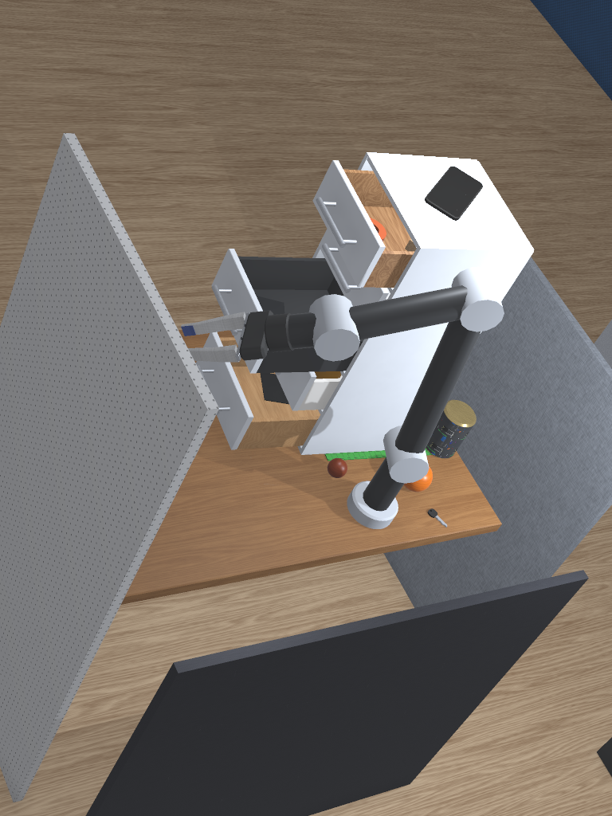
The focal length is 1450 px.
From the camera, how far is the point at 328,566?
144.81 inches

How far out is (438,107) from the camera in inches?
213.12

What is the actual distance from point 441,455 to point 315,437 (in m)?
0.31

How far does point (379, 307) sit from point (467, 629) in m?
0.69

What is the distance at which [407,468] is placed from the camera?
105.62 inches

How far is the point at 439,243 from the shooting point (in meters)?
2.52

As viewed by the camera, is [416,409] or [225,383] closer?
[416,409]

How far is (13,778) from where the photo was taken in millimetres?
2914

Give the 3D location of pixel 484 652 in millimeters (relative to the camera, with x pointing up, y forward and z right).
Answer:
(-480, 2839, 350)

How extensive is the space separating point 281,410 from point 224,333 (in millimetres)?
231

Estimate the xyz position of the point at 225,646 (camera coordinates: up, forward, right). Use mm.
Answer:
(-560, 3389, -190)

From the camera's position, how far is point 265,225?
14.852ft

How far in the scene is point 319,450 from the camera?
2873 millimetres

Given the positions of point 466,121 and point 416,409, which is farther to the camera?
point 466,121

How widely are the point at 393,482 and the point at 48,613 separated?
688mm

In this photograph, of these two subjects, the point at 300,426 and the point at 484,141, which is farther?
the point at 484,141

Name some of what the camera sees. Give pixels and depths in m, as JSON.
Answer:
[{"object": "ball", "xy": [337, 468], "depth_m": 2.828}]

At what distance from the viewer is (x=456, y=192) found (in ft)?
8.62
